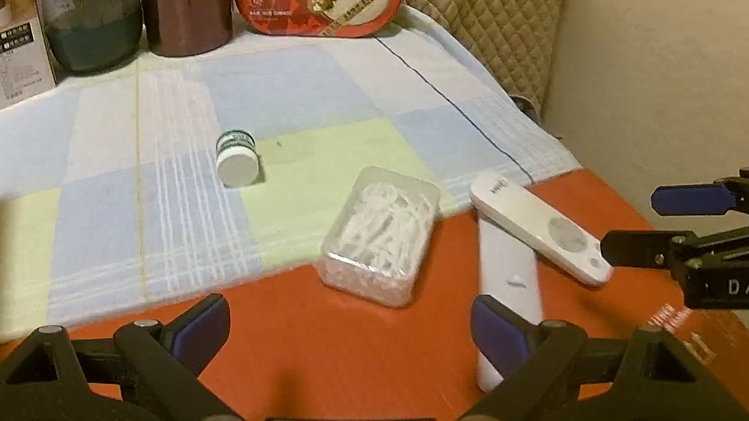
If the small white-capped bottle at [238, 160] and the white remote swapped places, which one would move rightward in the picture, the small white-capped bottle at [238, 160] or the white remote? Return JSON.
Answer: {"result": "the small white-capped bottle"}
Looking from the bottom of the picture upward, is the white remote seen earlier than the small white-capped bottle at [238, 160]? Return JSON.
Answer: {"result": "yes"}
If I stand where the camera is, which way do I move my hand to go from the white remote to the small white-capped bottle at [238, 160], right or left? Return JSON.
Answer: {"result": "left"}
